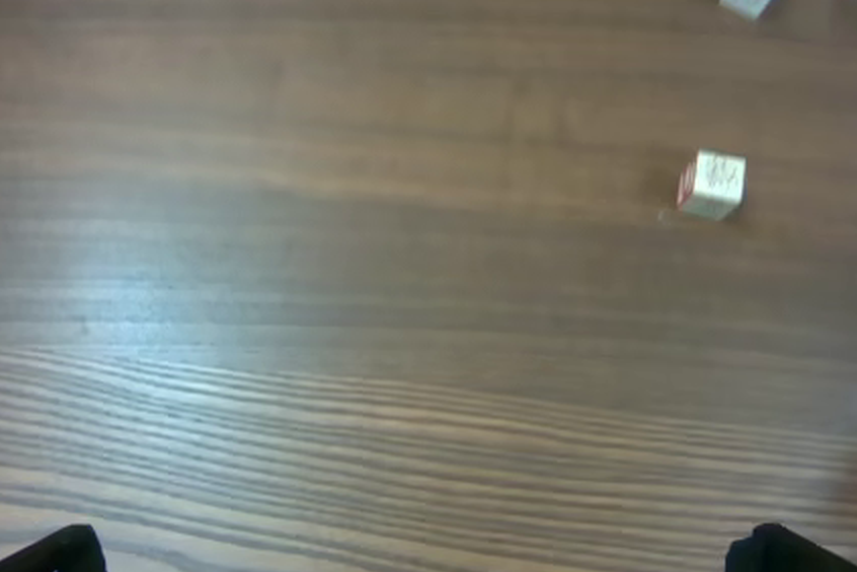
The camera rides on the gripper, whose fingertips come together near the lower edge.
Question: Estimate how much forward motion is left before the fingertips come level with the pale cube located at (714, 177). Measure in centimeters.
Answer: 33.5cm.

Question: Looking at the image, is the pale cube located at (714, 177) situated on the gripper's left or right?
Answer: Right.

